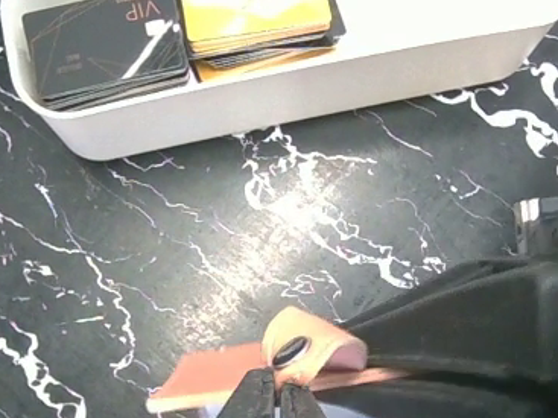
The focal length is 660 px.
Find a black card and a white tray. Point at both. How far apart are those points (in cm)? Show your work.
Black card: pixel (105, 43), depth ≈ 38.3 cm
White tray: pixel (450, 3), depth ≈ 45.8 cm
Offset across the image ≈ 22.9 cm
Depth offset = 45.8 − 38.3 = 7.5 cm
Straight-line distance = √(offset across the image² + depth offset²) = √(22.9² + 7.5²) = 24.1 cm
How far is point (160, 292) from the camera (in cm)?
43.5
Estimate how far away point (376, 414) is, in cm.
18.2
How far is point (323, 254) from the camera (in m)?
0.441
